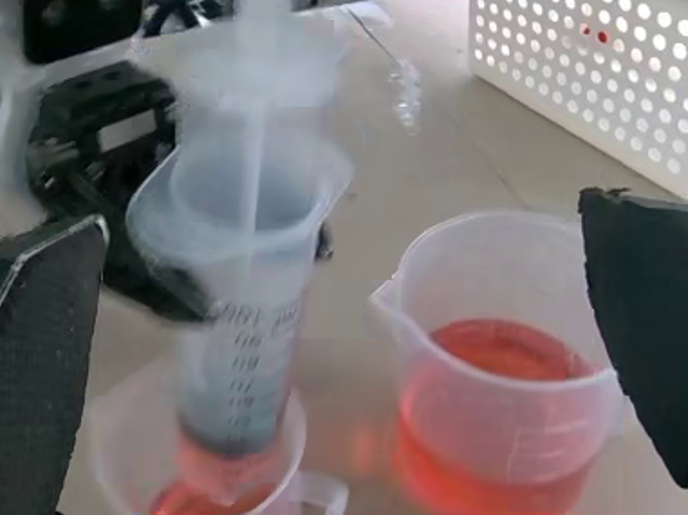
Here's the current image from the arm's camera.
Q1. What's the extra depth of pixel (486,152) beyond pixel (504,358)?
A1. 19.6 centimeters

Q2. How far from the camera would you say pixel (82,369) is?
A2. 8.8 centimeters

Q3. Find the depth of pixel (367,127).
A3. 55.1 centimeters

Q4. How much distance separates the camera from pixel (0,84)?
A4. 23.5 centimeters

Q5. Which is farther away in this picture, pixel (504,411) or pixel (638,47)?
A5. pixel (638,47)

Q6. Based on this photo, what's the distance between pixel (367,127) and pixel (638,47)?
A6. 19.4 centimeters

